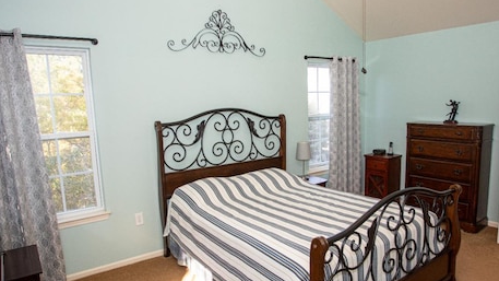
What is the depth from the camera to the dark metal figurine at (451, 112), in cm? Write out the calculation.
Edges: (453, 99), (449, 123)
Real span across the line of sight: about 28.8 cm
Span in the image = sqrt((453 - 449)^2 + (123 - 99)^2) = 24 px
Focal length: about 360 px
Distance = focal length * real span / span in the image = 360 * 28.8 / 24 = 432.0 cm
